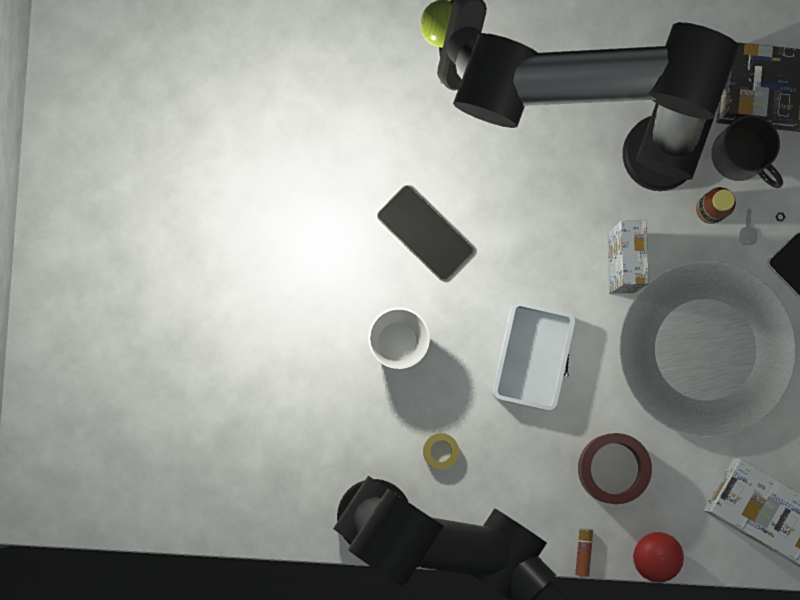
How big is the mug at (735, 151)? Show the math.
Real size ≈ 9.9 cm
Edges: (711, 151), (778, 151)
Size in the image = 778 − 711 = 67 px
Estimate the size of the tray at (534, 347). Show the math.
Real size ≈ 14.8 cm
Edges: (522, 404), (544, 307)
Size in the image = √((544 − 522)² + (404 − 307)²) = 99 px
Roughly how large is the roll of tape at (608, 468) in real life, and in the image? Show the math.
Real size ≈ 10.8 cm
Edges: (578, 468), (651, 468)
Size in the image = 651 − 578 = 73 px
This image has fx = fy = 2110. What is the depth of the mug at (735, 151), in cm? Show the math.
Distance = focal length × real size / size in the image = 2110 × 9.9 / 67 = 311.8 cm
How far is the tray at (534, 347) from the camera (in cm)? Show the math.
Distance = focal length × real size / size in the image = 2110 × 14.8 / 99 = 315.4 cm
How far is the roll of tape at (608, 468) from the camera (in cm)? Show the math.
Distance = focal length × real size / size in the image = 2110 × 10.8 / 73 = 312.2 cm
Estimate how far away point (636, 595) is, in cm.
393.3
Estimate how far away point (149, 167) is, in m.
3.18
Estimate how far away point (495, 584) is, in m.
2.77
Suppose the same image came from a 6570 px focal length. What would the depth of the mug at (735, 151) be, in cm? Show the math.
Distance = focal length × real size / size in the image = 6570 × 9.9 / 67 = 970.8 cm
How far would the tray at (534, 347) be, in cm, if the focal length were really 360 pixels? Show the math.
Distance = focal length × real size / size in the image = 360 × 14.8 / 99 = 53.8 cm
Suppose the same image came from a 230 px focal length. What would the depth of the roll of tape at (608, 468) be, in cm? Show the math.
Distance = focal length × real size / size in the image = 230 × 10.8 / 73 = 34.0 cm
